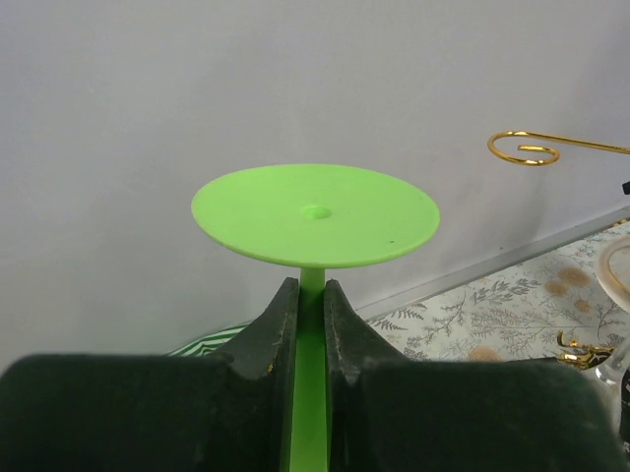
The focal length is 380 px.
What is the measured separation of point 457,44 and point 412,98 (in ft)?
0.202

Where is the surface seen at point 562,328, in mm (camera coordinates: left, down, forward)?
(-321, 115, 496)

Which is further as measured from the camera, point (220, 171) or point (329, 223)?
point (220, 171)

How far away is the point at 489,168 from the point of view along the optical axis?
19.02 inches

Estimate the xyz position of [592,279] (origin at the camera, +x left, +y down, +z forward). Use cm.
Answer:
(-40.3, 5.7, 55.5)

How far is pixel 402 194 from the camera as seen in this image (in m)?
0.125

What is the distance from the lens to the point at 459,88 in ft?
1.275

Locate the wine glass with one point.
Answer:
(315, 211)

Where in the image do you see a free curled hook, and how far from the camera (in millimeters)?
[527, 147], 476 millimeters

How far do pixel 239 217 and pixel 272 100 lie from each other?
24.1cm

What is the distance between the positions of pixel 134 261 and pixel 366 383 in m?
0.374

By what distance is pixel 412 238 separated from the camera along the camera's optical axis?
0.099 m

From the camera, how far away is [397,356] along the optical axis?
80mm

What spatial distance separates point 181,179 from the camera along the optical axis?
33.5 cm

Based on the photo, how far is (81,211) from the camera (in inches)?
12.56

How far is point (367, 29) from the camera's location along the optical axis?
12.49 inches

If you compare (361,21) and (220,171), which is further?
(220,171)

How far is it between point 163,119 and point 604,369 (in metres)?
0.536

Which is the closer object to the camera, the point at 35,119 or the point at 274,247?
the point at 274,247
